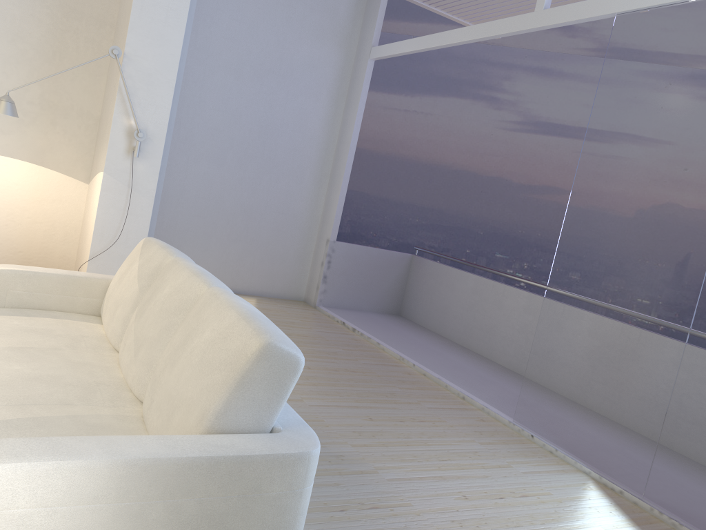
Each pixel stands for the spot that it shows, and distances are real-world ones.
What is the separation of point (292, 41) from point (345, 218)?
13.8 ft

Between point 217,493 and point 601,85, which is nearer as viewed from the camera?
point 217,493

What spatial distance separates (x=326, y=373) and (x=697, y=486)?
238 centimetres

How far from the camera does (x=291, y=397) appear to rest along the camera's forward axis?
3.76 metres

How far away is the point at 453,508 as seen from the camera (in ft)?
9.09

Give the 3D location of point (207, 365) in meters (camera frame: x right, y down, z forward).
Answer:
(-0.43, 0.30, 1.81)

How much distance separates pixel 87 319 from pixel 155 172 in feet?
4.58

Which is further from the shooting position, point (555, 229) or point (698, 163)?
point (555, 229)

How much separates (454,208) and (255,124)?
4.18 metres

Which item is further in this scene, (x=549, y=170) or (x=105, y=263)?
(x=549, y=170)

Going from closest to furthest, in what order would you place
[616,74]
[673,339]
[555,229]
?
1. [673,339]
2. [616,74]
3. [555,229]

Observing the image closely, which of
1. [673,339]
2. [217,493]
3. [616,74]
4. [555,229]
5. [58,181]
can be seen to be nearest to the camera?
[217,493]

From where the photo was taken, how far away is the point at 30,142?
441cm

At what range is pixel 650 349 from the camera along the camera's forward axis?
335 cm

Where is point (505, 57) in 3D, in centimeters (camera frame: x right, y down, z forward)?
(232, -314, 927)

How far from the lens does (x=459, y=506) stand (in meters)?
2.80

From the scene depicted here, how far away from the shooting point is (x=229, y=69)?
20.1ft

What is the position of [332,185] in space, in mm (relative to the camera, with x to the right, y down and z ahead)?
(-226, -886, 6806)

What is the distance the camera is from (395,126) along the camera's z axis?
991cm

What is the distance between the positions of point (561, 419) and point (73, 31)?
427 cm

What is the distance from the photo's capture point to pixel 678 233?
3.30 metres

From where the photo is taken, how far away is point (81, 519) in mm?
1388

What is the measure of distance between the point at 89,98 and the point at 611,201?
371 centimetres
